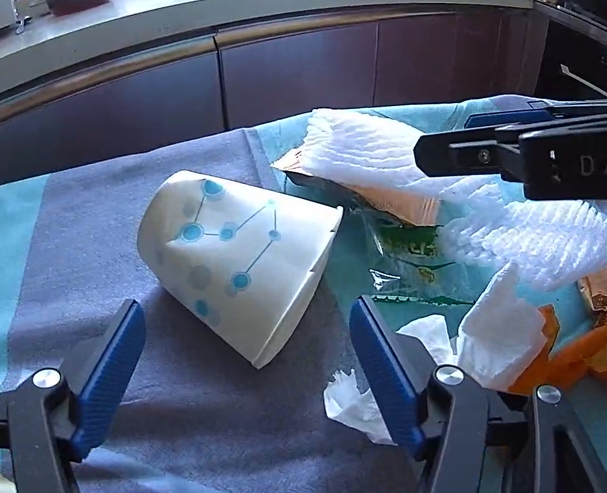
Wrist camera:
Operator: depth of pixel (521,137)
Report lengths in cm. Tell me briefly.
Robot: Pixel (521,137) sits 9.5 centimetres from the camera.
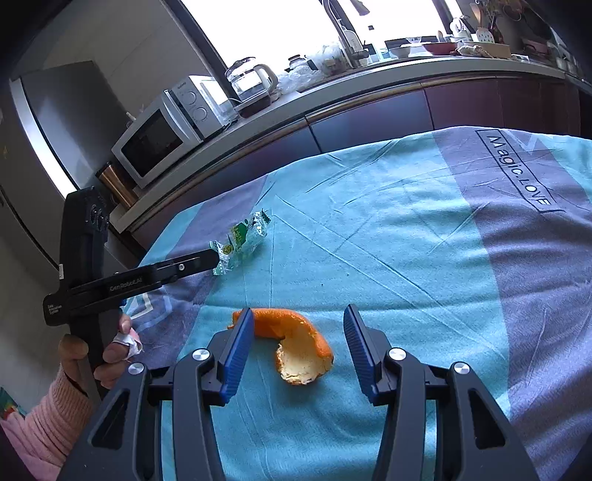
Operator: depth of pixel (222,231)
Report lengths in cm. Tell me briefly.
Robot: Pixel (222,231) sits 30.8 centimetres from the camera.
